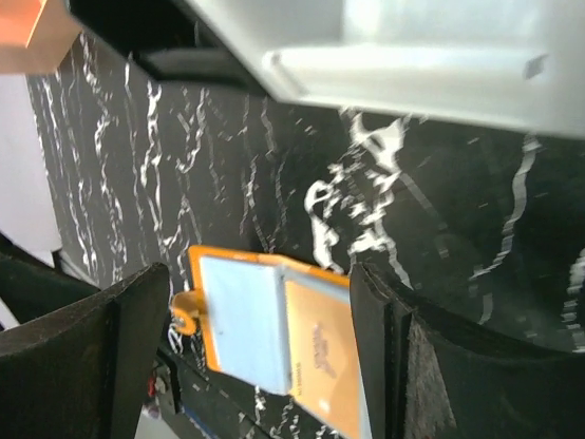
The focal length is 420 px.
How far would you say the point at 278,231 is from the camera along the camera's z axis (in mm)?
258

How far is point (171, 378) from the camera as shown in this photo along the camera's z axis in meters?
0.446

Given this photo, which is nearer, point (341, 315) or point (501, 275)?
point (501, 275)

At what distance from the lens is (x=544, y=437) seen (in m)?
0.050

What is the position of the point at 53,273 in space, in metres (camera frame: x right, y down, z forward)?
(-0.163, 0.037, 0.277)

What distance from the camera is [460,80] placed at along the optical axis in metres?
0.117

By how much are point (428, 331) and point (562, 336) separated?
10.5cm

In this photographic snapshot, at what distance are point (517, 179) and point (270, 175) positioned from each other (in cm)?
13.7

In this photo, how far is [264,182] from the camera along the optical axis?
25.6 cm

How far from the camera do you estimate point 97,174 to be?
1.537 ft

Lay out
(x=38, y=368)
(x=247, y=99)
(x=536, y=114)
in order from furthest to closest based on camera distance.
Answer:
1. (x=247, y=99)
2. (x=536, y=114)
3. (x=38, y=368)

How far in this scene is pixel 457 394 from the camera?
0.211 feet

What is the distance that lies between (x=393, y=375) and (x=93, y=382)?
6.6cm

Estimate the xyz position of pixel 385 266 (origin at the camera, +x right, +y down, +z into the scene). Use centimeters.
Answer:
(4.6, 2.3, 20.5)

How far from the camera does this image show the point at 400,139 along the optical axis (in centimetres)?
18.3

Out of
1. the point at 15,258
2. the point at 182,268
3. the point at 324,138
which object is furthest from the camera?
the point at 182,268

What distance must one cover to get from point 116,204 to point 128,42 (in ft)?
0.808

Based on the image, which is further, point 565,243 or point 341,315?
point 341,315

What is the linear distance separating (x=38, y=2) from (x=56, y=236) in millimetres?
421

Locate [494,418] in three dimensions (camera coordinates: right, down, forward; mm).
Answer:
(29, 28, 59)

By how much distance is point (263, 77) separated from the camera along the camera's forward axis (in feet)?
0.566

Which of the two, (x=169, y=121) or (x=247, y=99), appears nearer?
(x=247, y=99)

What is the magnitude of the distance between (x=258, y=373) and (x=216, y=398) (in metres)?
0.130
